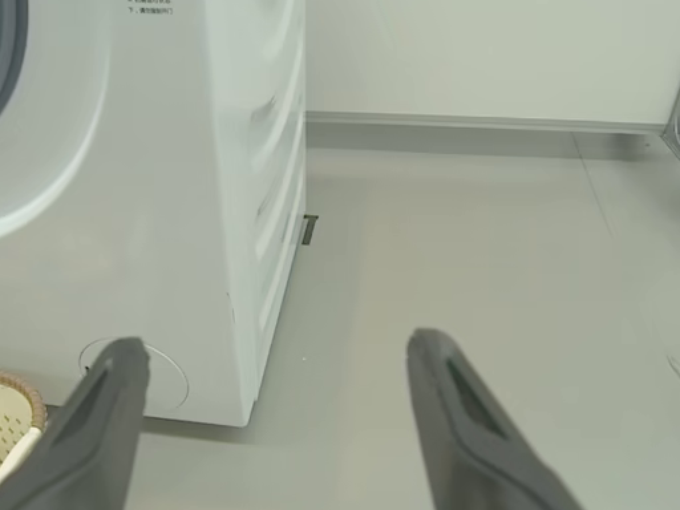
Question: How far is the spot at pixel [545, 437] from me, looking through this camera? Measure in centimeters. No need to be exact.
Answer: 67

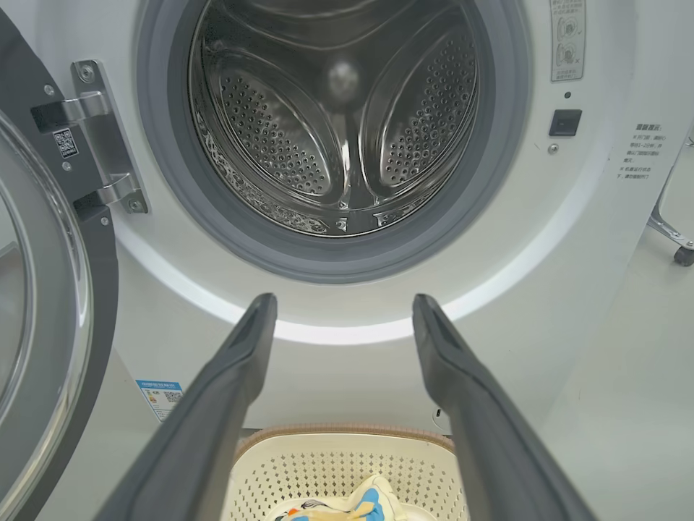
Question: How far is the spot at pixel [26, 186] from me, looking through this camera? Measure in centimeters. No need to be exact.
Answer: 22

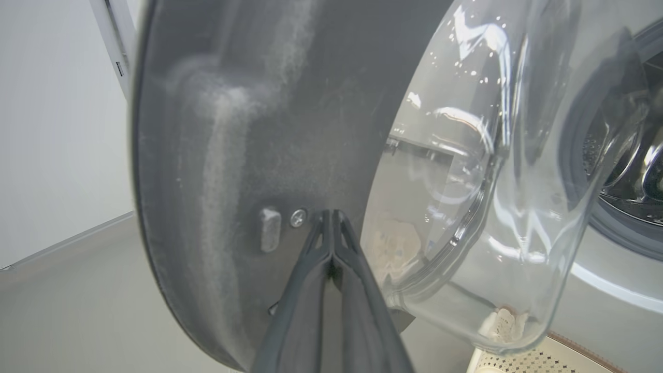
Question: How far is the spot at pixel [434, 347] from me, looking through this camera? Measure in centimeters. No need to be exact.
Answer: 50

